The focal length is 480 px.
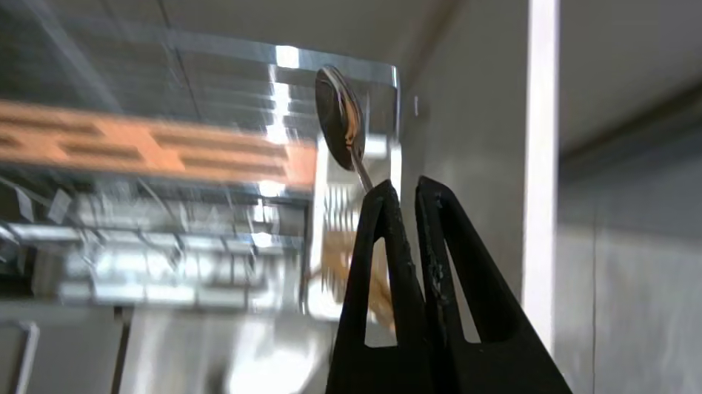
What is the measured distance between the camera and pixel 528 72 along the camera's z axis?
26.5 centimetres

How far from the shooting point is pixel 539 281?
231 mm

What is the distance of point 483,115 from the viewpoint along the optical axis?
0.310 meters

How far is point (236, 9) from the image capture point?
55.0 cm

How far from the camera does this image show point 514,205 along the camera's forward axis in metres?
0.254

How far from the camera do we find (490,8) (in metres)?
0.327

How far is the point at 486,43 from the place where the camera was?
0.325 metres

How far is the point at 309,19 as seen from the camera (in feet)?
1.820
